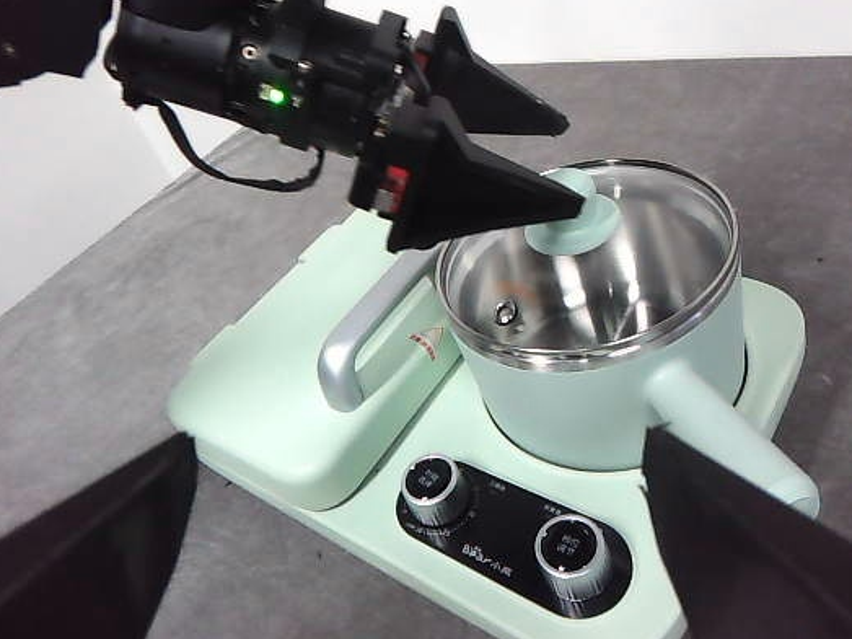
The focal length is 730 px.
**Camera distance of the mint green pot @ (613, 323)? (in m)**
0.349

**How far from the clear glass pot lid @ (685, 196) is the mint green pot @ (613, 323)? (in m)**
0.090

